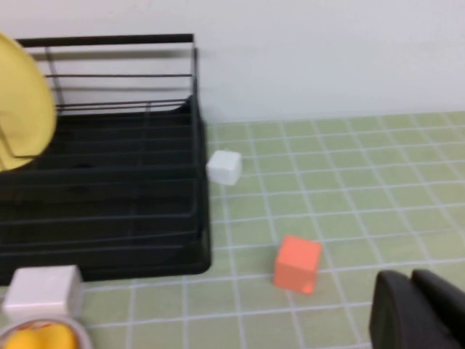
Farther one, the orange cube @ 297,264 or the white cube @ 224,166?
=> the white cube
Now find how far the orange cube @ 297,264 is from the white cube @ 224,166. (in inches) A rough figure will do.
=> 7 inches
Check whether the orange cube @ 297,264 measures more than 3 inches from side to side.
=> no
